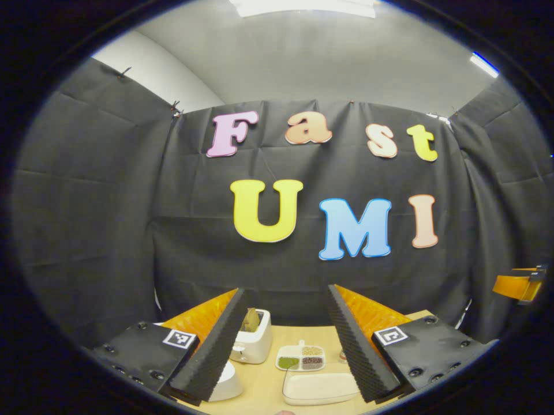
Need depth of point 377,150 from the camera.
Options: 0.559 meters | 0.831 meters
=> 0.831 meters
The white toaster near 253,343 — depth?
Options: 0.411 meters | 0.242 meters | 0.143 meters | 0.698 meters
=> 0.411 meters
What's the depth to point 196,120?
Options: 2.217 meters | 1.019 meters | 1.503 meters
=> 1.019 meters
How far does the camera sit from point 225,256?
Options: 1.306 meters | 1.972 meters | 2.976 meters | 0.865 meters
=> 0.865 meters
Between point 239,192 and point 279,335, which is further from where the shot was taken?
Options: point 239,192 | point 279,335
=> point 239,192
